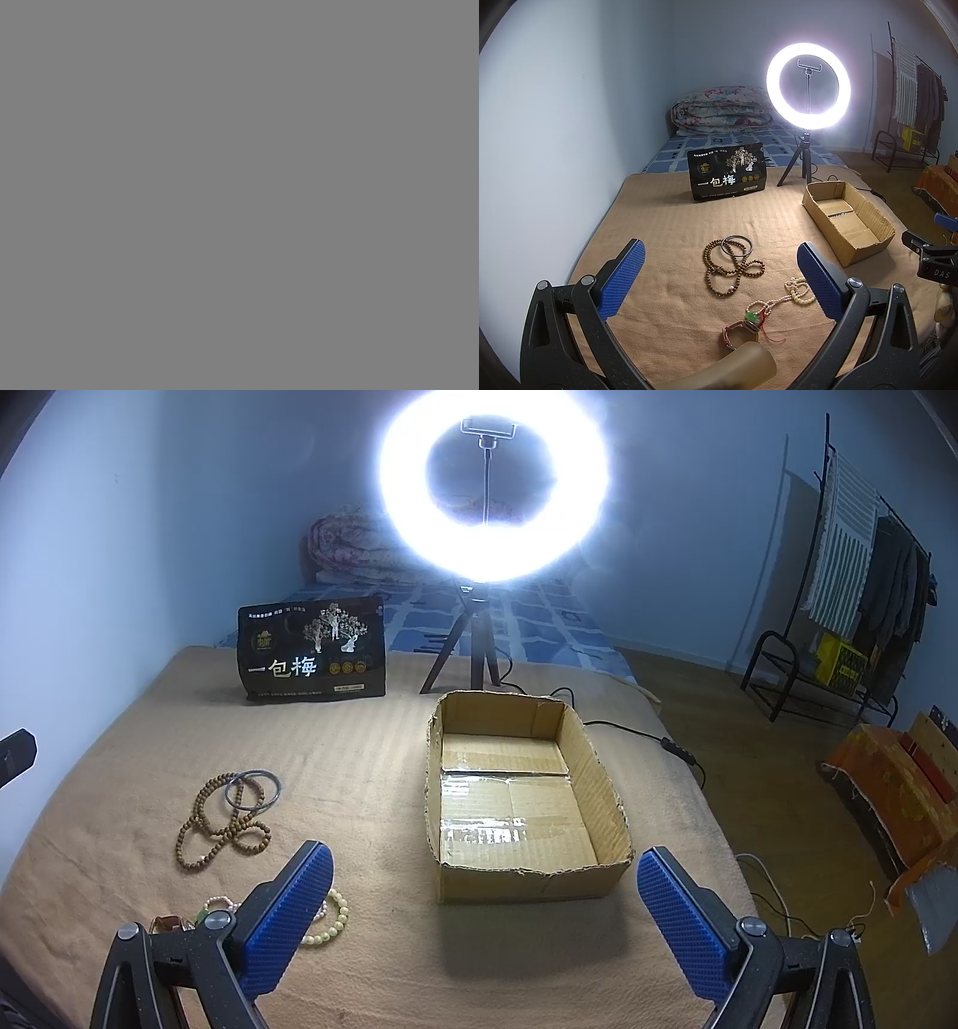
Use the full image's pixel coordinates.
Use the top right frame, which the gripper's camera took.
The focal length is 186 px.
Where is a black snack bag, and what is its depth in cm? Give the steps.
Position in the image: (727, 173)
Opposite edges: (689, 176), (766, 166)
Span in pixels = √((766 − 689)² + (176 − 166)²) = 78 px
True span ≈ 24.0 cm
Distance = focal length × true span ÷ span in pixels = 186 × 24.0 ÷ 78 = 57.2 cm
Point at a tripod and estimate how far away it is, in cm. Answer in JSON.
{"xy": [806, 144], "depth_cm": 52.4}
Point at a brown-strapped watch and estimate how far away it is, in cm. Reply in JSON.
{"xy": [740, 333], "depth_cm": 23.7}
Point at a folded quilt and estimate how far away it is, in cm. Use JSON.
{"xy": [721, 111], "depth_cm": 118.3}
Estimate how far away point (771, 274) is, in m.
0.332
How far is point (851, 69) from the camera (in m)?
1.298
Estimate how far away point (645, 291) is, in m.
0.307
